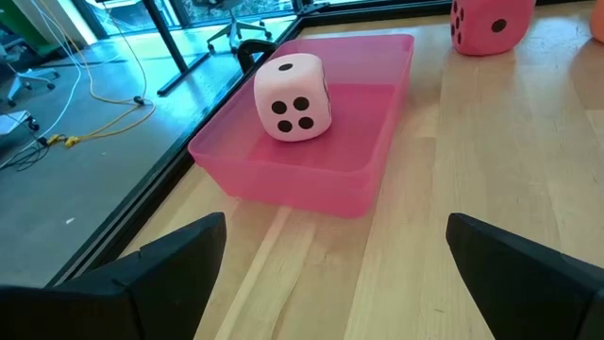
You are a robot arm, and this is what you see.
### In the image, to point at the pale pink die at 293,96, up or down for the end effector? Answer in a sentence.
Pointing the TCP at the pale pink die at 293,96 means moving it in the image up.

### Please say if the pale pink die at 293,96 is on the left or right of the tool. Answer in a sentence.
In the photo, the pale pink die at 293,96 is found to the left of the gripper.

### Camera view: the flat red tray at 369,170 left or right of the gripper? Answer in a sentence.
Relative to the end effector, the flat red tray at 369,170 falls on the right.

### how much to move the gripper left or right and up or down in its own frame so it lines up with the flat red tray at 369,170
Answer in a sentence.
To center the flat red tray at 369,170 on the tool axis, the gripper moves 39 millimetres right and 23 millimetres down.

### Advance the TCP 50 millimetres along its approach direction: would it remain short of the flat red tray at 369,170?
yes

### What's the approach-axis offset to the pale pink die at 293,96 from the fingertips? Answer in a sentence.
In the gripper's forward direction, the gap from the tips to the pale pink die at 293,96 measures 237 millimetres.

